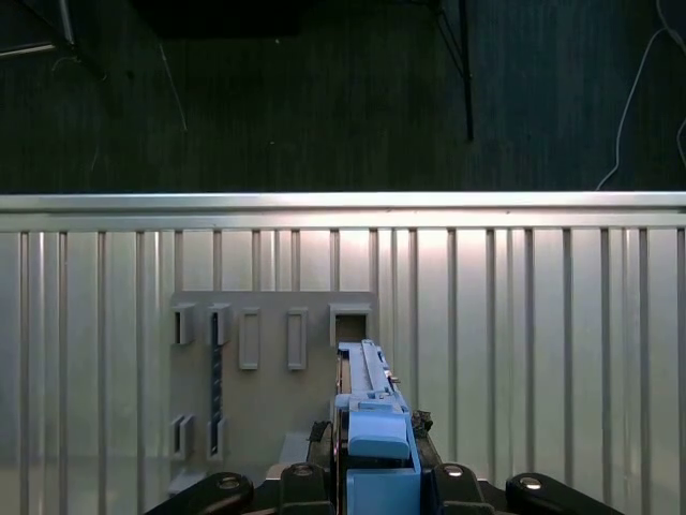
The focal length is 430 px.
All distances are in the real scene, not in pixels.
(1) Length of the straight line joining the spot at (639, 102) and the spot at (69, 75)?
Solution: approximately 1.71 m
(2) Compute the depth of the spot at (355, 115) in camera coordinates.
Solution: approximately 1.25 m
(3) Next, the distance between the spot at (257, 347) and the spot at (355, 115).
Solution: approximately 0.99 m
